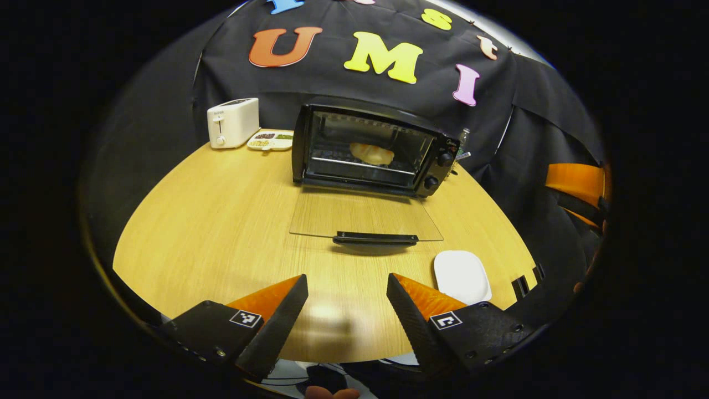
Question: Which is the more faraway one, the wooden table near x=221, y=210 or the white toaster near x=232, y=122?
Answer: the white toaster

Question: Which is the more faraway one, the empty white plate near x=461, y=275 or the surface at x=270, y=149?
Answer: the surface at x=270, y=149

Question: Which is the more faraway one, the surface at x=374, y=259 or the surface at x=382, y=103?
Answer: the surface at x=382, y=103

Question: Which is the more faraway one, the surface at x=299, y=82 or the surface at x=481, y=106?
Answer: the surface at x=481, y=106

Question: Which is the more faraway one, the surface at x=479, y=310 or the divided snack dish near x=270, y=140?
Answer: the divided snack dish near x=270, y=140

